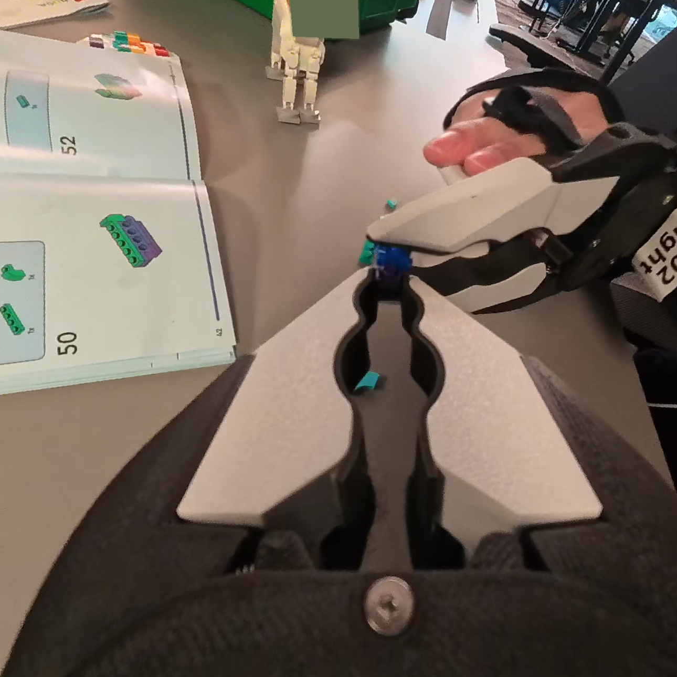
Operator: Determine whether the point at (238, 401) is positioned at a distance of less than 6.1 cm from the camera.
[A] No
[B] Yes
Robot: A
Operator: Guess how far the point at (366, 384) is from the lens.
[A] 20.1 cm
[B] 52.2 cm
[C] 84.0 cm
[D] 32.4 cm
Robot: A
Operator: How far from the camera would you say the point at (412, 291) is?
[A] 12.0 cm
[B] 8.0 cm
[C] 5.3 cm
Robot: A
Operator: Work out how far the point at (617, 23) is from the camera's viewpoint.
[A] 233.6 cm
[B] 378.9 cm
Robot: B
Operator: How much further from the camera does the point at (194, 76) appear to be than the point at (348, 367)?
[A] 44.1 cm
[B] 23.7 cm
Robot: B
